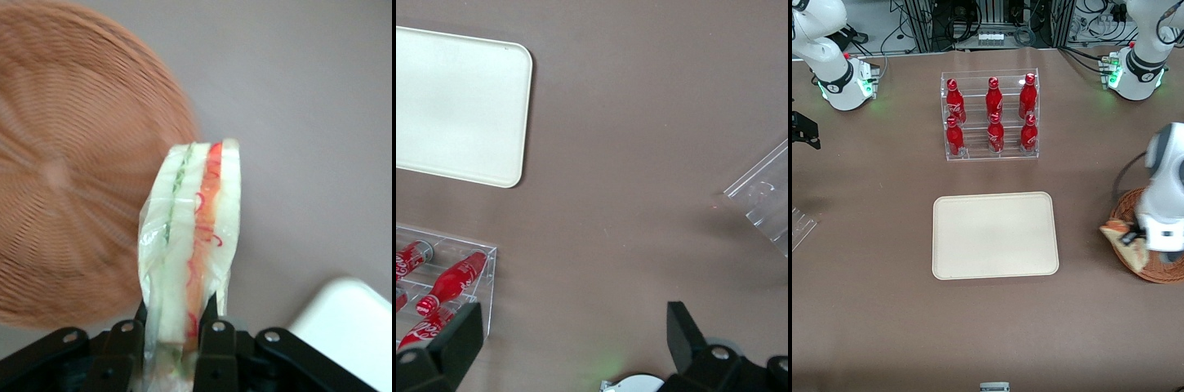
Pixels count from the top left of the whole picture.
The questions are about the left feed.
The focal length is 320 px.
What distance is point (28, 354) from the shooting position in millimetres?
102

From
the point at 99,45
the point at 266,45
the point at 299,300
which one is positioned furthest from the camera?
the point at 299,300

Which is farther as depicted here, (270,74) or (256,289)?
(256,289)

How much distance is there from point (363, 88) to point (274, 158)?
0.111 metres

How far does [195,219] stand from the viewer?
14.3cm

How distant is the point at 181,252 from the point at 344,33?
0.963 ft

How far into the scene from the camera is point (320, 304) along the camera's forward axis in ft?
1.101

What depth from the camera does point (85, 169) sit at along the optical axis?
0.323m

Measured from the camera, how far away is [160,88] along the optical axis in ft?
0.913

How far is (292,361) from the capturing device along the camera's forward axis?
0.094 meters

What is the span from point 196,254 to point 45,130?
25.7 cm

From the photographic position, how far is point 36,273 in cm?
33.1

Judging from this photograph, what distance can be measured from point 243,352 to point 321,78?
289 mm

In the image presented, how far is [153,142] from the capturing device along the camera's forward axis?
314mm

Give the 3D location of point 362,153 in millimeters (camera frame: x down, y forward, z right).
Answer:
(-43, 318, 170)

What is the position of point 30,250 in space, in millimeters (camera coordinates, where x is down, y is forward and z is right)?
(58, 334, -172)

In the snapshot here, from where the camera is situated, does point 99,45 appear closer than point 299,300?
Yes
